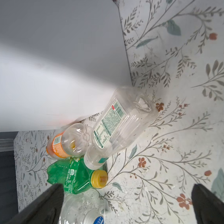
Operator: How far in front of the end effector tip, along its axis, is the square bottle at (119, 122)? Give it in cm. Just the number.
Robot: 9
